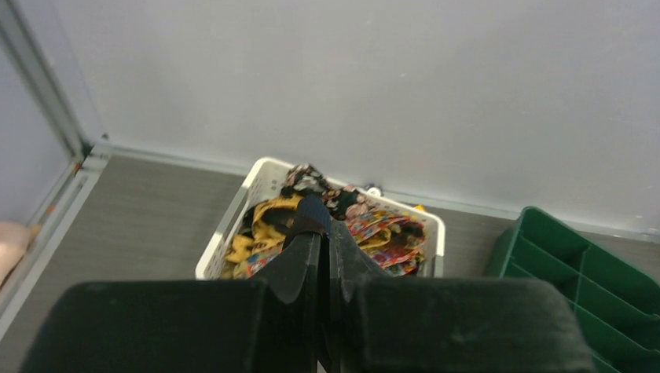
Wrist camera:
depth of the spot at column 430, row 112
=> ~501 mm.
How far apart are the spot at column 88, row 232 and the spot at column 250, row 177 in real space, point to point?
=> ~240 mm.
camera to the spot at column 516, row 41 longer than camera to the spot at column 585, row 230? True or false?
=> False.
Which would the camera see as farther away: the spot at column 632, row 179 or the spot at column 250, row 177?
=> The spot at column 632, row 179.
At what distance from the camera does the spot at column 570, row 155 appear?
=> ~556 mm.
